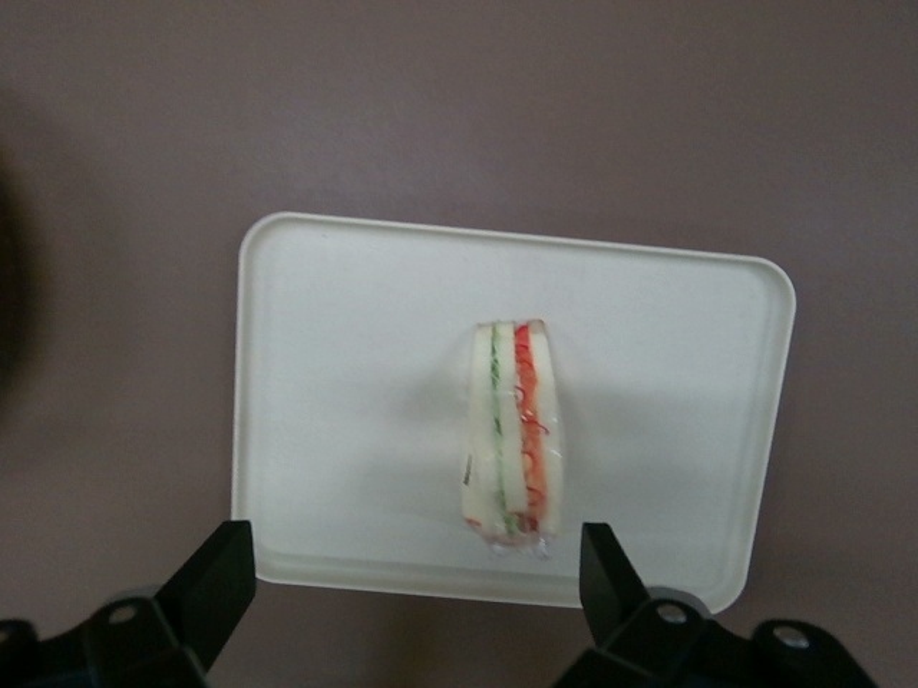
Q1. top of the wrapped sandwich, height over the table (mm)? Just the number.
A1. 103

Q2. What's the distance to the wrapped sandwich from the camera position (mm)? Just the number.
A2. 312

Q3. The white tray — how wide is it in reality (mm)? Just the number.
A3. 267

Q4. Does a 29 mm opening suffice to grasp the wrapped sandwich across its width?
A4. No

